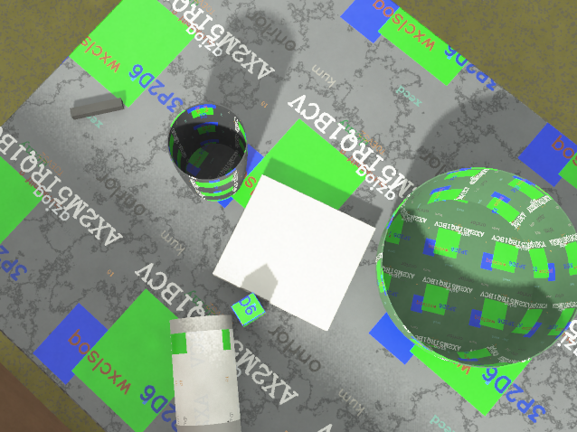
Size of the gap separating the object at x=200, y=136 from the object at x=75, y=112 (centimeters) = 10
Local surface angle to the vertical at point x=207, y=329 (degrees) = 75
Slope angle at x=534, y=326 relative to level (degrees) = 78
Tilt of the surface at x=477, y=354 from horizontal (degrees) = 74
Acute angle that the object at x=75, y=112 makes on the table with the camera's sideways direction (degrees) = 12
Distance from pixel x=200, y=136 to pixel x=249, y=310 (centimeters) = 21
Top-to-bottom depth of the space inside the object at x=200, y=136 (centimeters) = 13
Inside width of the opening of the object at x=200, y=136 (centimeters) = 8
